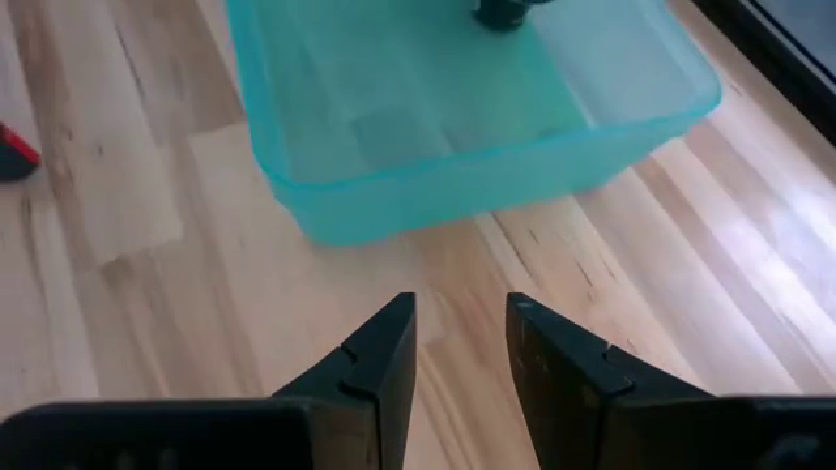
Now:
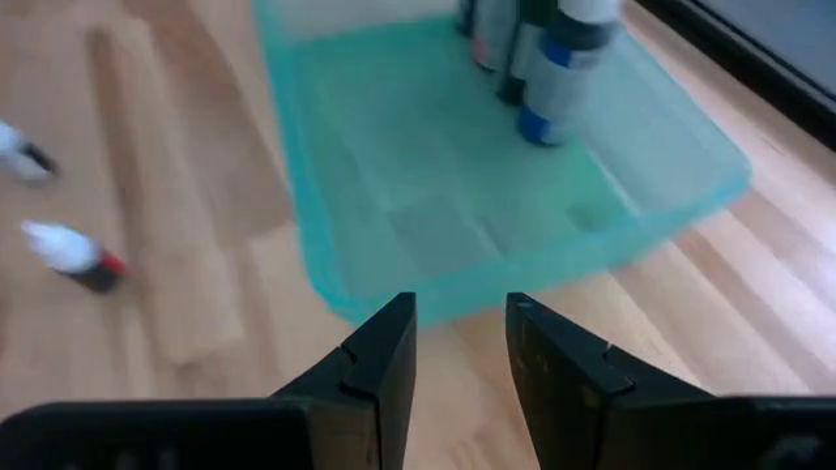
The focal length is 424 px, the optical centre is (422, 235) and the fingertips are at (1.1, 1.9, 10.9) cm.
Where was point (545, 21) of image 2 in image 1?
out of view
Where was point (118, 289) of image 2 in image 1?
[28, 174]
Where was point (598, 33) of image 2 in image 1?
out of view
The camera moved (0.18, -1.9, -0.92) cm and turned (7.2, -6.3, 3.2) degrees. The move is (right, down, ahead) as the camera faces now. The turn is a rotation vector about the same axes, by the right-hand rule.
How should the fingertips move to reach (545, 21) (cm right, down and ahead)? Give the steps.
Match in image 1: out of view, so can't triangulate
Depth by eye ~ 22.5 cm
Right of the camera ~ 6.6 cm
Down from the camera ~ -11.5 cm
From the fingertips = (right, down, depth) - fingertips = (6.6, -11.5, 22.5) - (1.1, 1.9, 10.9) = (5.5, -13.4, 11.6) cm
Between the fingers? no
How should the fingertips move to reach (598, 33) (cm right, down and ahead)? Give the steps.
Match in image 1: out of view, so can't triangulate
Depth by eye ~ 20.2 cm
Right of the camera = (x - centre x) * depth / focal length = (598 - 422) * 20.2 / 424 = 8.4 cm
Down from the camera = (y - centre y) * depth / focal length = (33 - 235) * 20.2 / 424 = -9.6 cm
From the fingertips = (right, down, depth) - fingertips = (8.4, -9.6, 20.2) - (1.1, 1.9, 10.9) = (7.3, -11.5, 9.3) cm
Between the fingers? no
